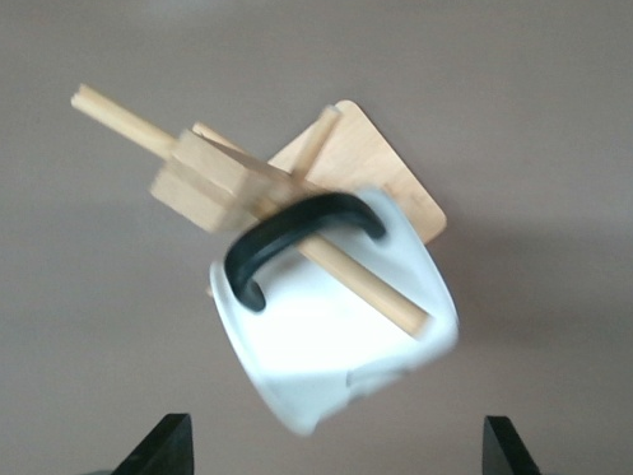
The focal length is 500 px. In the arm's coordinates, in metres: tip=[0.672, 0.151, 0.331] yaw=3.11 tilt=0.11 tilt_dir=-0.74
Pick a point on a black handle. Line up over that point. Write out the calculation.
Black handle: at (312, 213)
Spot straight below the gripper: (357, 392)
Offset right in the picture ≈ -0.010 m
Offset up in the picture ≈ 0.078 m
Picture right, in the arm's axes = (cos(yaw), sin(yaw)) = (cos(3.11), sin(3.11)) = (-1.000, 0.032)
Picture up, in the arm's axes = (-sin(yaw), cos(yaw)) = (-0.032, -1.000)
Move = offset right * picture right + offset up * picture up = -0.010 * (-1.000, 0.032) + 0.078 * (-0.032, -1.000) = (0.008, -0.078) m
Goal = tip + move = (0.672, 0.151) + (0.008, -0.078) = (0.680, 0.073) m
Distance to move = sqrt(0.008^2 + (-0.078)^2) = 0.078 m
Lined up before moving (within 0.02 m)? 0.078 >= 0.02, so no
